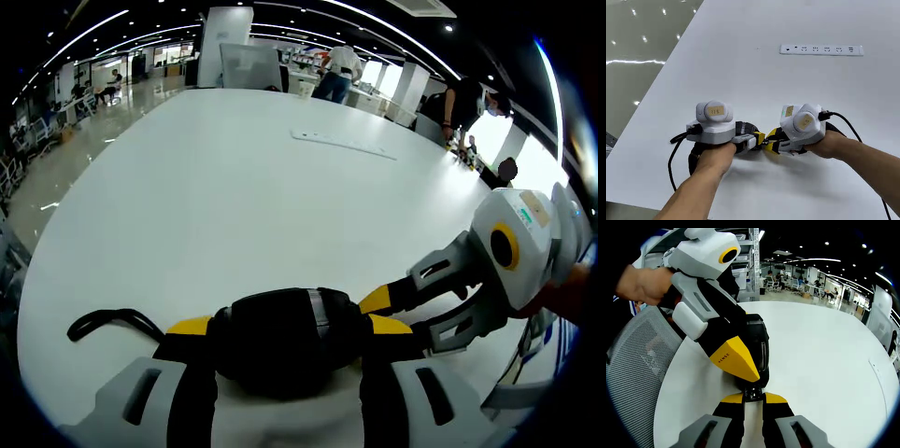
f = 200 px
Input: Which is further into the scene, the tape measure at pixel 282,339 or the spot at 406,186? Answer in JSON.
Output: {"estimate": "spot at 406,186"}
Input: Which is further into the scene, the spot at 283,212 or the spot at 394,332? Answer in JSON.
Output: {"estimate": "spot at 283,212"}
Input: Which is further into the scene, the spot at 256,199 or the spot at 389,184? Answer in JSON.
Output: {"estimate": "spot at 389,184"}
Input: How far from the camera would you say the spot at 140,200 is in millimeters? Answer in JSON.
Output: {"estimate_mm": 214}
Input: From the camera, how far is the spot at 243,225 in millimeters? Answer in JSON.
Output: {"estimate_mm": 222}
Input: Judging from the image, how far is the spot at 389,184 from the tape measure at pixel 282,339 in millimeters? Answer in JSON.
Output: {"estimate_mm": 390}
